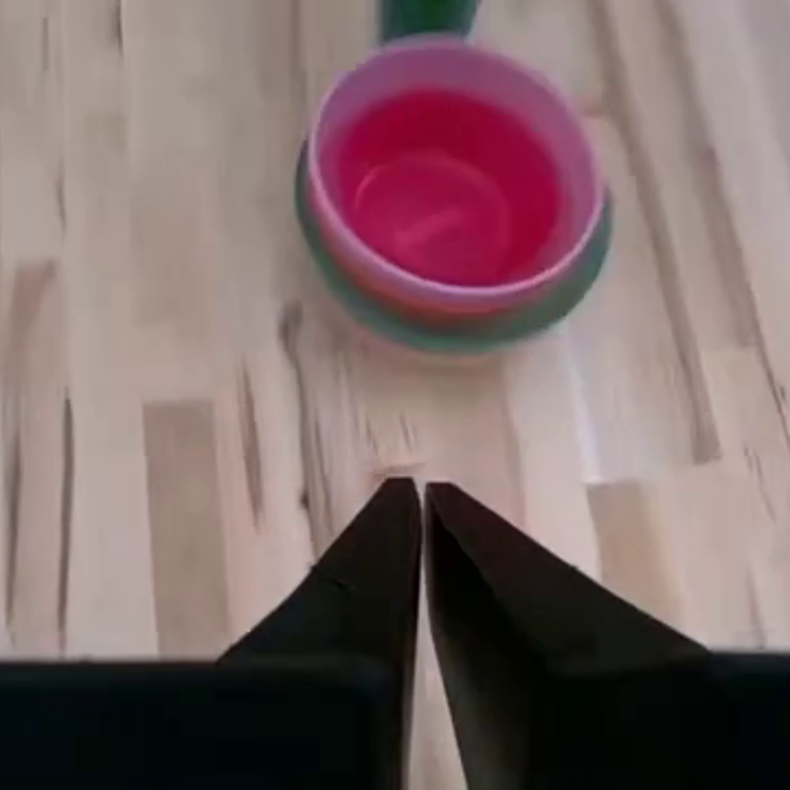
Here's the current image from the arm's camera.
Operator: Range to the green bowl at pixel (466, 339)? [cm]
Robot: 35.9 cm
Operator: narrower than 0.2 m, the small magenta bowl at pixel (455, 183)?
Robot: Yes
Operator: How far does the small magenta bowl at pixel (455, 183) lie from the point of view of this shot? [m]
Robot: 0.418 m
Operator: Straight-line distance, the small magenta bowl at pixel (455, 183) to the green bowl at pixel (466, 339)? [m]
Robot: 0.113 m
